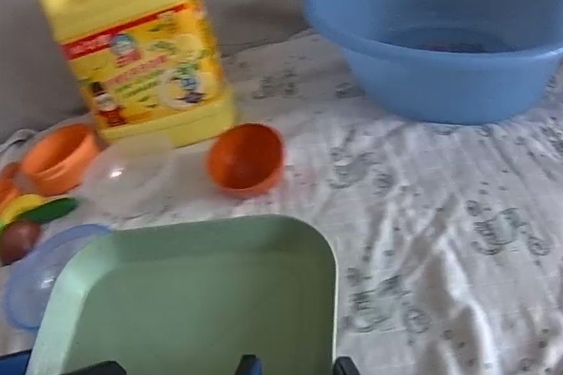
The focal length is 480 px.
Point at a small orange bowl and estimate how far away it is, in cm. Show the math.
Position in the image: (245, 155)
Endpoints: (206, 160), (283, 160)
Size in pixels = 283 - 206 = 77 px
Actual size ≈ 6.6 cm
Distance from the camera = focal length * actual size / size in pixels = 480 * 6.6 / 77 = 41.1 cm
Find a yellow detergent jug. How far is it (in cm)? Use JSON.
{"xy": [135, 37], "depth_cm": 39.1}
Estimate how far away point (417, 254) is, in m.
0.318
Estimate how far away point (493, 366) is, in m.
0.248
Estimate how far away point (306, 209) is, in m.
0.373
